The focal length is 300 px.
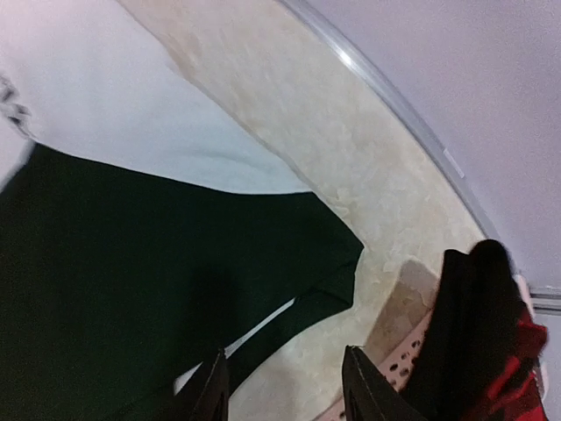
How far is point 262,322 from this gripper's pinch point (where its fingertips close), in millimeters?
130

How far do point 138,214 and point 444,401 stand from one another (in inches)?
9.87

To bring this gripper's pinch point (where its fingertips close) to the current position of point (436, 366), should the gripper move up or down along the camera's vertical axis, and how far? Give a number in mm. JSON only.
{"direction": "down", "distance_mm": 48}

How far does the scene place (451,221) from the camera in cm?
29.2

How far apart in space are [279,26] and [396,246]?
246mm

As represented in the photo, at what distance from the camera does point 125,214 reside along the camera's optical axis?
201mm

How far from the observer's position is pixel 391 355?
0.797 feet

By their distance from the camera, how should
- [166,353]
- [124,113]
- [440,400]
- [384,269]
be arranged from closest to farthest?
1. [440,400]
2. [166,353]
3. [124,113]
4. [384,269]

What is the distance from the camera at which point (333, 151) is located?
0.854 ft

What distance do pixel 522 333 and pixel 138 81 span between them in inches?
14.88

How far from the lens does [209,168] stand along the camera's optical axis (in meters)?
0.227

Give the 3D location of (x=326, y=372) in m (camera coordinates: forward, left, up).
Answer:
(0.231, -0.039, -0.141)

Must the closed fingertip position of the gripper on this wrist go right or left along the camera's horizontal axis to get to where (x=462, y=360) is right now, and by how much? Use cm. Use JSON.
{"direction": "right", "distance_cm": 11.4}

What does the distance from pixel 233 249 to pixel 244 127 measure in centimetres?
10.0

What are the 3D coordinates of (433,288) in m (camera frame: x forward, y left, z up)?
(0.273, -0.156, -0.082)

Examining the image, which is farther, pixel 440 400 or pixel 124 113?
pixel 124 113

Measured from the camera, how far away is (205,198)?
219mm

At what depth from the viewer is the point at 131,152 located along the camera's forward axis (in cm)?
21.1

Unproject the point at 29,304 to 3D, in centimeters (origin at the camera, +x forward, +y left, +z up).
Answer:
(16.6, 19.6, -7.4)

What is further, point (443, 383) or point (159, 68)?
point (159, 68)

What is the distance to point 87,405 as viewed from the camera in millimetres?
166

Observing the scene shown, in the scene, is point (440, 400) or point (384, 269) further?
point (384, 269)

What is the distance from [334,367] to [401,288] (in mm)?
97

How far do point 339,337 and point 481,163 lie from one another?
0.250 meters

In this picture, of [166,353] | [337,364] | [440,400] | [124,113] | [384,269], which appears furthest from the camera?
[384,269]

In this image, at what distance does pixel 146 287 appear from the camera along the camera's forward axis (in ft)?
0.645

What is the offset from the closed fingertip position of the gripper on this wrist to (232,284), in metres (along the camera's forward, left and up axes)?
(0.121, 0.037, -0.003)
